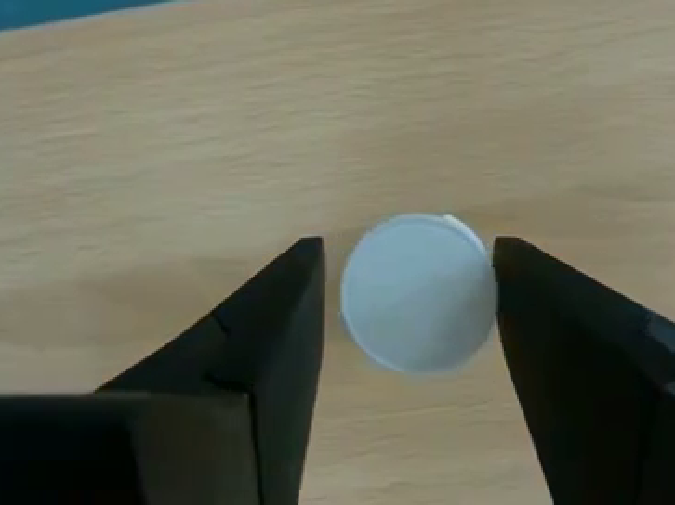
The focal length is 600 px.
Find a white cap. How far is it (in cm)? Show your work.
Position in the image: (417, 279)
Opposite edges: (419, 214), (419, 372)
Apparent size = 372 - 214 = 158 px
Actual size ≈ 2.4 cm
Depth = focal length * actual size / apparent size = 600 * 2.4 / 158 = 9.1 cm
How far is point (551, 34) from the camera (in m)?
0.170
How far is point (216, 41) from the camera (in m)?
0.167
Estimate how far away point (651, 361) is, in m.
0.064
